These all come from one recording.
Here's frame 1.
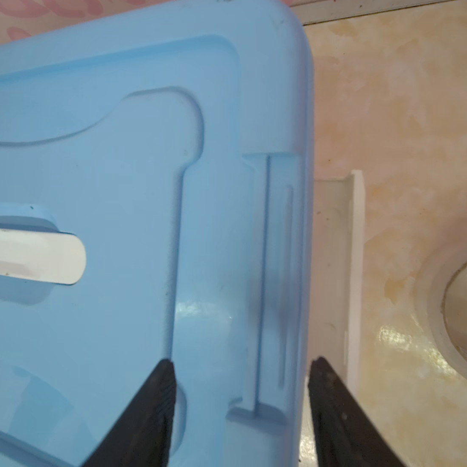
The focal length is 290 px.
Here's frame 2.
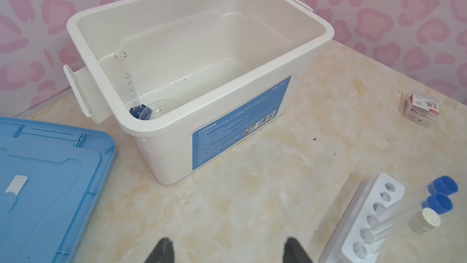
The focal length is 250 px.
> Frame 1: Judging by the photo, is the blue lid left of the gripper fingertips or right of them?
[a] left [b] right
[a] left
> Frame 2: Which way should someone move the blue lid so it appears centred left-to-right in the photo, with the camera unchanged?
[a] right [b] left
[b] left
